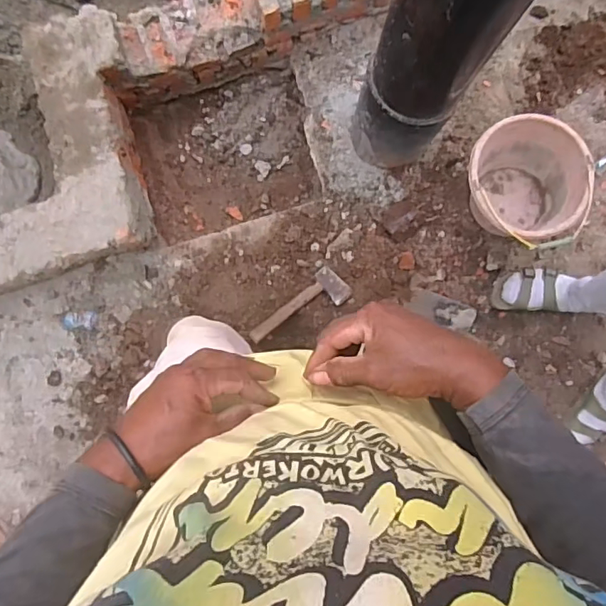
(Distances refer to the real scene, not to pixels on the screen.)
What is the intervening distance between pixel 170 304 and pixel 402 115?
28.35 inches

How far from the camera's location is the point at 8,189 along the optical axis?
1313mm

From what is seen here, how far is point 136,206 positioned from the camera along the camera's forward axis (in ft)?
3.89

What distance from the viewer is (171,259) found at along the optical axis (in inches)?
52.30

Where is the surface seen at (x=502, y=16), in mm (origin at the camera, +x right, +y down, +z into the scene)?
(266, -383, 672)

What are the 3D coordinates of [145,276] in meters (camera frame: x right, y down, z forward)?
(-0.406, -0.069, 1.299)

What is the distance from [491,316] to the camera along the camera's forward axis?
4.314ft

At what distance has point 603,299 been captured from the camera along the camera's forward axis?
112.8cm

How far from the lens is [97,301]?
4.163ft

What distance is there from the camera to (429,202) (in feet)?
4.24

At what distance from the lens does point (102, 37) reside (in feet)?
3.69

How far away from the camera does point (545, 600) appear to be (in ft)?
0.57

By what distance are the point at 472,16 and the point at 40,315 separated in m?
1.15

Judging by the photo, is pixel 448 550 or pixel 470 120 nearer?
pixel 448 550

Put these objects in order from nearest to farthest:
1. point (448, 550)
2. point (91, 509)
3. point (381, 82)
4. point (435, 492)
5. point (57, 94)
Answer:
point (448, 550) < point (435, 492) < point (91, 509) < point (381, 82) < point (57, 94)

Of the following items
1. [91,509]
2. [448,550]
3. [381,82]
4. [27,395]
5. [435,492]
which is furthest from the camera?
[27,395]

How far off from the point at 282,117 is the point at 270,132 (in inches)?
2.16

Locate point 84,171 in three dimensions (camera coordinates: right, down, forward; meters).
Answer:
(-0.494, -0.298, 1.138)

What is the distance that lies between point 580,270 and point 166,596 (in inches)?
54.59

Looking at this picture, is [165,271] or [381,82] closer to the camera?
[381,82]

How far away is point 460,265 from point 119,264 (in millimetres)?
867

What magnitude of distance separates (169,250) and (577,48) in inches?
45.83

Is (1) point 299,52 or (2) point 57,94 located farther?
(1) point 299,52
